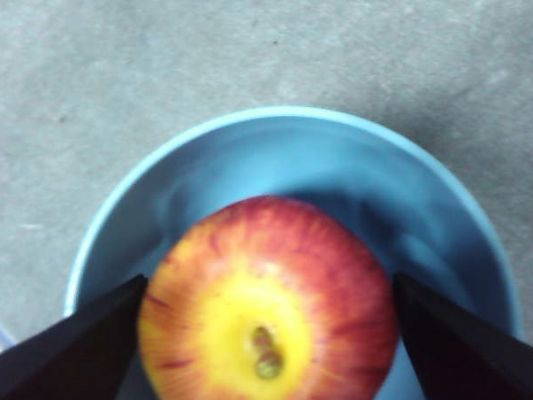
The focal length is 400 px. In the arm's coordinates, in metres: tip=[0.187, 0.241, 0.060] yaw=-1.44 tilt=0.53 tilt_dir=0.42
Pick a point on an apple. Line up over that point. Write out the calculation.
Apple: at (268, 303)
Spot straight below the gripper: (273, 286)
Error right in the picture ~ 0.003 m
Error up in the picture ~ -0.001 m
Picture right, in the arm's axes = (cos(yaw), sin(yaw)) = (cos(-1.44), sin(-1.44)) = (0.130, -0.991)
Picture up, in the arm's axes = (-sin(yaw), cos(yaw)) = (0.991, 0.130)
Move = error right * picture right + error up * picture up = 0.003 * (0.130, -0.991) + (-0.001) * (0.991, 0.130) = (-0.001, -0.003) m
Target = tip + move = (0.187, 0.241) + (-0.001, -0.003) = (0.186, 0.238) m
Distance to move = sqrt((-0.001)**2 + (-0.003)**2) = 0.003 m
Lined up already (within 0.02 m)? 0.003 < 0.02, so yes
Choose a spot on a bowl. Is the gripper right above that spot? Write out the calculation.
Bowl: at (272, 148)
Spot straight below the gripper: (273, 286)
Error right in the picture ~ -0.001 m
Error up in the picture ~ 0.045 m
Picture right, in the arm's axes = (cos(yaw), sin(yaw)) = (cos(-1.44), sin(-1.44)) = (0.130, -0.991)
Picture up, in the arm's axes = (-sin(yaw), cos(yaw)) = (0.991, 0.130)
Move = error right * picture right + error up * picture up = -0.001 * (0.130, -0.991) + 0.045 * (0.991, 0.130) = (0.044, 0.007) m
Target = tip + move = (0.187, 0.241) + (0.044, 0.007) = (0.231, 0.248) m
Distance to move = sqrt(0.044**2 + 0.007**2) = 0.045 m
Lined up (within 0.02 m)? 0.045 >= 0.02, so no
